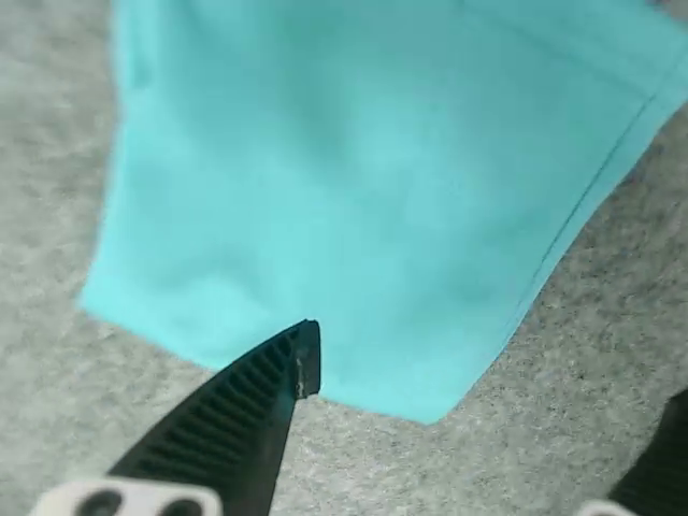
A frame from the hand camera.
How much further away from here is the spot at pixel (184,272) than the spot at pixel (395,112) (centimetres)? Reply in plain English. -> Estimated 3cm.
What's the distance from my viewpoint to the spot at pixel (656,402) (centimetres)? Reply in plain English. -> Its depth is about 21cm.
So which is further, the spot at pixel (543,438) or the spot at pixel (534,147)? Reply in plain English. -> That would be the spot at pixel (543,438).
Guess how far the spot at pixel (251,210) is from the lens. Report lengths in centimetres. Reply in plain English. -> Its depth is about 18cm.
Measure how far the spot at pixel (534,147) and the spot at pixel (184,272) are from each other. Report lengths in centimetres. Reply in plain English. -> 14cm or so.
